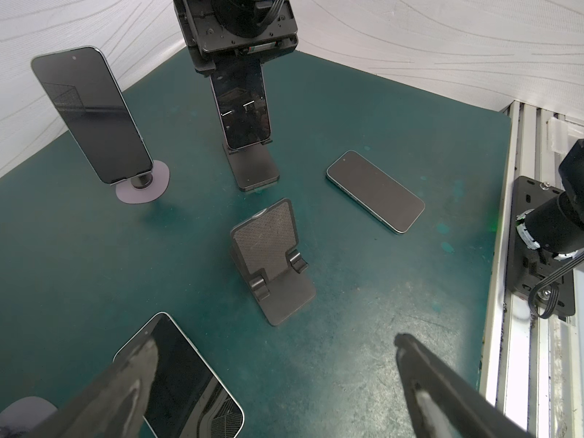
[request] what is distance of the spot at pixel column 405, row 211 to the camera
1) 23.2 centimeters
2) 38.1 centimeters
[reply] 2
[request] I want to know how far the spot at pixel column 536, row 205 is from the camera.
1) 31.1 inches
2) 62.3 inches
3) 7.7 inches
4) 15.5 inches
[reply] 4
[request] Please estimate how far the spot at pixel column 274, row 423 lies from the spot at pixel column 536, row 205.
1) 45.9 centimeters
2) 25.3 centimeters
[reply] 1
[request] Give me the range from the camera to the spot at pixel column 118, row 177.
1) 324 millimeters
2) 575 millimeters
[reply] 1
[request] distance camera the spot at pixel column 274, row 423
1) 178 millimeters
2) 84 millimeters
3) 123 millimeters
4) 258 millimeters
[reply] 4
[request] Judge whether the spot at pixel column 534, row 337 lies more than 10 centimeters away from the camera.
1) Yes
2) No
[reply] 1
